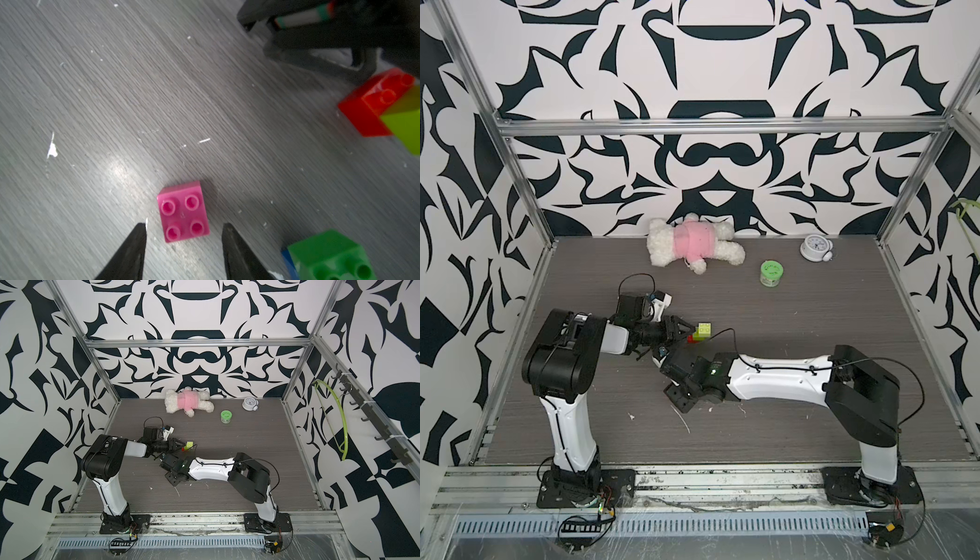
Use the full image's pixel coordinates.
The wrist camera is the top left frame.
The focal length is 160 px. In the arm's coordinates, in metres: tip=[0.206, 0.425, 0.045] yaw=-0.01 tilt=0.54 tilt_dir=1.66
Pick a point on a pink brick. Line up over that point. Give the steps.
Pink brick: at (182, 210)
Spot straight below the gripper: (190, 224)
Error right in the image ≈ -0.005 m
Error up in the image ≈ 0.008 m
Image right, in the arm's axes = (cos(yaw), sin(yaw)) = (cos(-0.01), sin(-0.01)) = (1.000, -0.010)
Image up, in the arm's axes = (-sin(yaw), cos(yaw)) = (0.010, 1.000)
Move = error right × image right + error up × image up = -0.005 × (1.000, -0.010) + 0.008 × (0.010, 1.000) = (-0.005, 0.008) m
New position = tip + move = (0.206, 0.425) + (-0.005, 0.008) = (0.201, 0.433) m
Length of the move = √((-0.005)² + 0.008²) = 0.009 m
Lined up before moving (within 0.02 m)? 0.009 < 0.02, so yes
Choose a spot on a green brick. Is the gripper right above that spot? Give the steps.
Green brick: at (328, 254)
Spot straight below the gripper: (190, 224)
Error right in the image ≈ 0.076 m
Error up in the image ≈ -0.008 m
Image right, in the arm's axes = (cos(yaw), sin(yaw)) = (cos(-0.01), sin(-0.01)) = (1.000, -0.010)
Image up, in the arm's axes = (-sin(yaw), cos(yaw)) = (0.010, 1.000)
Move = error right × image right + error up × image up = 0.076 × (1.000, -0.010) + (-0.008) × (0.010, 1.000) = (0.076, -0.009) m
New position = tip + move = (0.206, 0.425) + (0.076, -0.009) = (0.282, 0.416) m
Length of the move = √(0.076² + (-0.009)²) = 0.077 m
Lined up (within 0.02 m)? 0.077 ≥ 0.02, so no
